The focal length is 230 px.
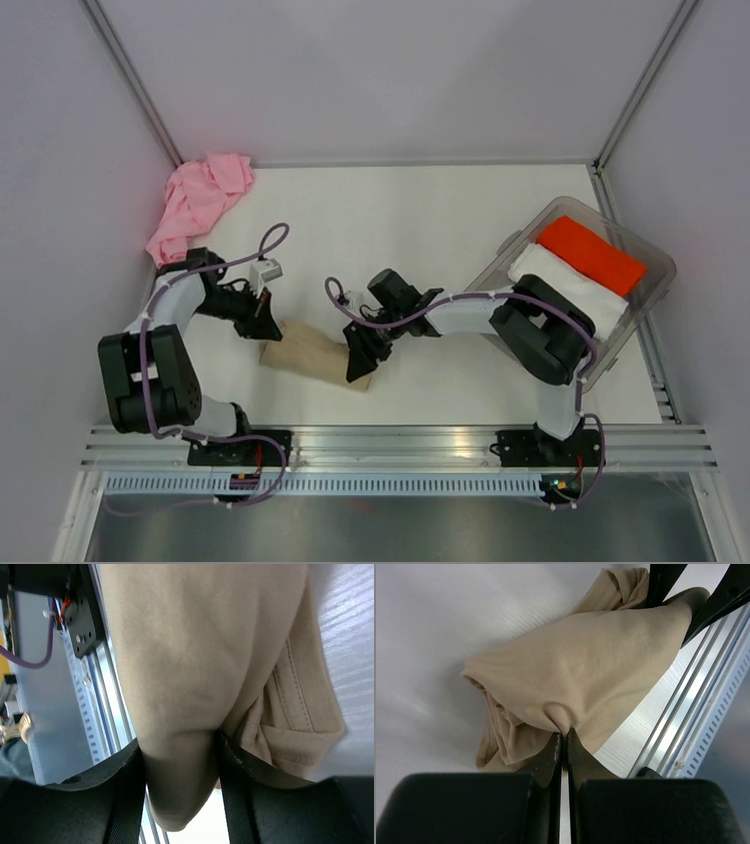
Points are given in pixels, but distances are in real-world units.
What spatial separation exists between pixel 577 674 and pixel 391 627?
133 mm

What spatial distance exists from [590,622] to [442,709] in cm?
13.5

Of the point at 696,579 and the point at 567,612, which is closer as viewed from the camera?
the point at 567,612

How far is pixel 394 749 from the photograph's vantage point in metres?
0.168

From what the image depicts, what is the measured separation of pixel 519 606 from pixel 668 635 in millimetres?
126

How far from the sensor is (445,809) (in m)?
0.031

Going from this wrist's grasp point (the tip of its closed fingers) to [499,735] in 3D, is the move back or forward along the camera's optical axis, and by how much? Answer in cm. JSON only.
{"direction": "forward", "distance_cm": 3.1}

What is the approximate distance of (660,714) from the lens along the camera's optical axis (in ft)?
0.994

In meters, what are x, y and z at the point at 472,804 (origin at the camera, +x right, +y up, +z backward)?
(-0.013, -0.014, -0.032)

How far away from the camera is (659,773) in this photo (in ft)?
1.040

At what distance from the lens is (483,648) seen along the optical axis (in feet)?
0.611

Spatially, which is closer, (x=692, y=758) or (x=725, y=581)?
(x=725, y=581)

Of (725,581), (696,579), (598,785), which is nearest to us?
(598,785)

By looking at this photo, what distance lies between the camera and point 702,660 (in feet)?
1.077

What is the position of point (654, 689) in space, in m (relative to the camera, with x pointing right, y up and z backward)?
(0.112, 0.019, -0.290)

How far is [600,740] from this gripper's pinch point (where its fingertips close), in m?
0.033

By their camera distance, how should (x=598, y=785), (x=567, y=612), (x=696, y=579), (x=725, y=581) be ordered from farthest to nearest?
(x=696, y=579), (x=567, y=612), (x=725, y=581), (x=598, y=785)

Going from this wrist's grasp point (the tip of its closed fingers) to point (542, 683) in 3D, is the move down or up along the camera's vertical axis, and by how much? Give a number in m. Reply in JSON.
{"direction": "up", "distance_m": 0.032}

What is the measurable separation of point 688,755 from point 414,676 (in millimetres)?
355

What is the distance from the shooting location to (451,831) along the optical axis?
3.0 centimetres

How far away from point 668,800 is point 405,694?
0.622 ft

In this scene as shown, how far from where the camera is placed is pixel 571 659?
15.8cm

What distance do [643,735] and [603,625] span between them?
0.557 ft

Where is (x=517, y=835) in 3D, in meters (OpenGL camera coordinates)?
(-0.007, -0.018, -0.031)

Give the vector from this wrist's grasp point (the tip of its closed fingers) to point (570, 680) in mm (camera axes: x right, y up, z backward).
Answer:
(4, 35, -3)

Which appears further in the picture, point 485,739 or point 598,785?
point 485,739

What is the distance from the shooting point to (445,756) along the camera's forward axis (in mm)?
185
